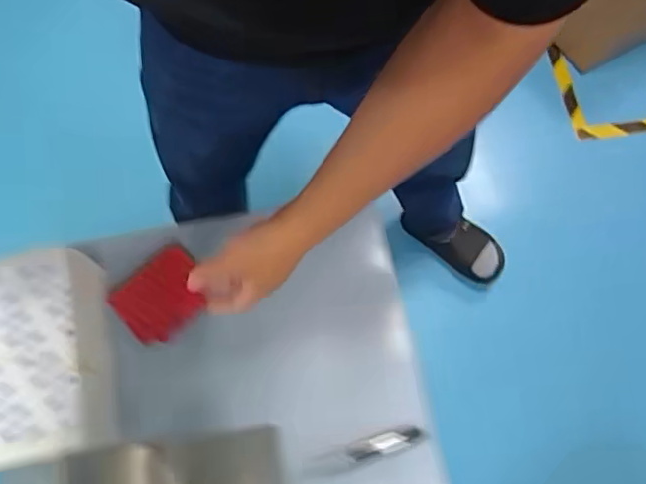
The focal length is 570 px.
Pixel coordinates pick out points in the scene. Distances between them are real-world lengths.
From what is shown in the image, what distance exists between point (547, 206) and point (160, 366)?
145.1cm

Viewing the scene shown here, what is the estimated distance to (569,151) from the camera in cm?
179.2

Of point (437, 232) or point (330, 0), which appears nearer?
point (330, 0)

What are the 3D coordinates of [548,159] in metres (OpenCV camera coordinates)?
(0.707, -0.261, 1.808)

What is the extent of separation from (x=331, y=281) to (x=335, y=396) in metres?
0.135

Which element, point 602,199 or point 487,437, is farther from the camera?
point 602,199

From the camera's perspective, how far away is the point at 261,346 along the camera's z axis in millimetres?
673

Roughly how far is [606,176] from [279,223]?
1.530 meters

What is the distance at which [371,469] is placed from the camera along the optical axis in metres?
0.642

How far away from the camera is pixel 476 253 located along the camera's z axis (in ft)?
4.094

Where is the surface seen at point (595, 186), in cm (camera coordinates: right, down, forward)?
(82.2, -16.6, 174.0)

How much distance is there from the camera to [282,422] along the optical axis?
2.128 ft

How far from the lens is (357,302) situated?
677 millimetres

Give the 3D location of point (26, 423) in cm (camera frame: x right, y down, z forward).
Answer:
(-29.6, 18.1, 55.3)

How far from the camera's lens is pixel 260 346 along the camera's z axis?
26.51 inches

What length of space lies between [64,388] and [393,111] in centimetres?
42.9

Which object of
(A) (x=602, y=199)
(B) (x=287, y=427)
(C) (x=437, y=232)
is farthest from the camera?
(A) (x=602, y=199)

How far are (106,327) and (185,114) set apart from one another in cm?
27.4

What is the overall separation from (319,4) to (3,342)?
0.462m

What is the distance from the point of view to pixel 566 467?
1.471m

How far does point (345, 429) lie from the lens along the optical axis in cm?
63.4

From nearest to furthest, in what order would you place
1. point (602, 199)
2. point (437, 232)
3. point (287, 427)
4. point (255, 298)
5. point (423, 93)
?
point (423, 93) < point (255, 298) < point (287, 427) < point (437, 232) < point (602, 199)

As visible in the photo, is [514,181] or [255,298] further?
[514,181]
